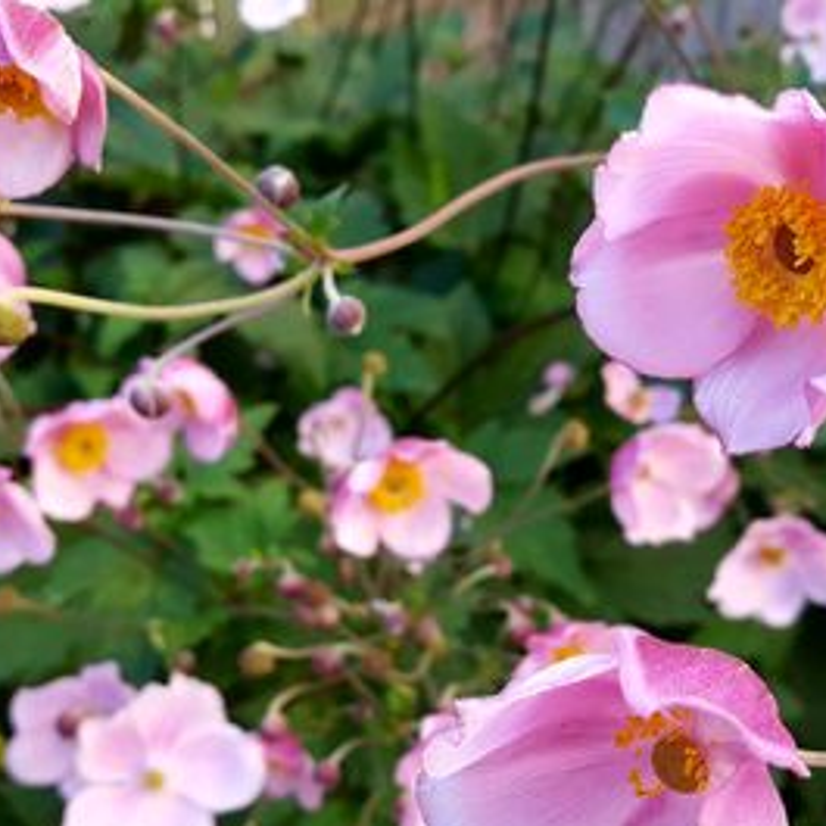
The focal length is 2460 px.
Q: Where along the depth axis is the pink flower at column 758, row 257, counting from the camera? Answer in m. Round it. Format: JSON
A: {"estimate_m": 0.41}
